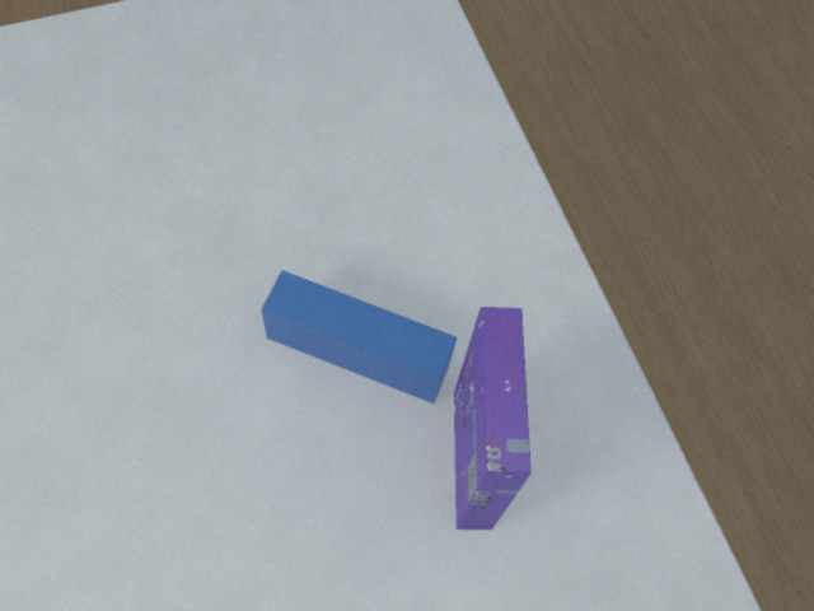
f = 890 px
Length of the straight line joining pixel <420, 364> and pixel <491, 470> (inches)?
5.6in
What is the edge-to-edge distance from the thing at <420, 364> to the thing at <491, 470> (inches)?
0.4in
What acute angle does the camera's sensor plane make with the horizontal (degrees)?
26 degrees
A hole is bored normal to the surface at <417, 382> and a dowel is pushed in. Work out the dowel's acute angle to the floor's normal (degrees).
90 degrees
